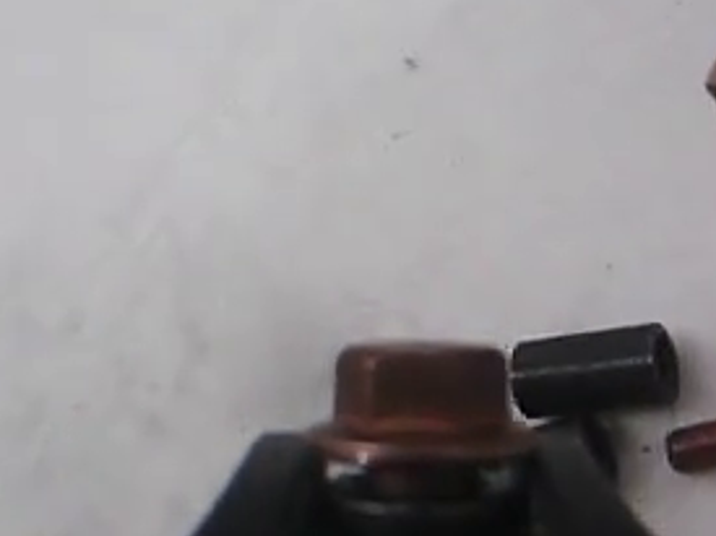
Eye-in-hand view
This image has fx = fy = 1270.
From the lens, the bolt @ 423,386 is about 10.7cm away.
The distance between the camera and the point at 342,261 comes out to 34.3cm.
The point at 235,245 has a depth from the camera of 36.4cm.
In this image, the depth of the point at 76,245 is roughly 39.7cm.
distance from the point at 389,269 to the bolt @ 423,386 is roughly 22.8cm
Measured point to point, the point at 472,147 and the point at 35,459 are 15.8cm apart.
